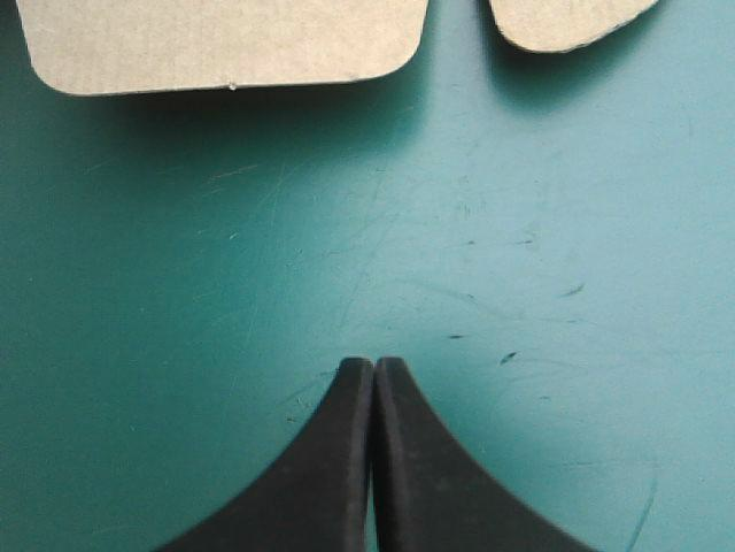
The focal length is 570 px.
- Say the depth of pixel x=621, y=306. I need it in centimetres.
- Looks like 19.3 centimetres.
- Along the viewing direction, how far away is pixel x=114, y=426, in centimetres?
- Approximately 20.7 centimetres.
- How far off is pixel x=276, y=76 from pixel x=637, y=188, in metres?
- Straight line: 0.130 metres.
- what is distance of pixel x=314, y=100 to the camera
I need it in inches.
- Somewhere near 8.8 inches.
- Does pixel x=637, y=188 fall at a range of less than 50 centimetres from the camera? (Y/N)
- Y
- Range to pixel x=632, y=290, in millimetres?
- Maybe 194 millimetres.
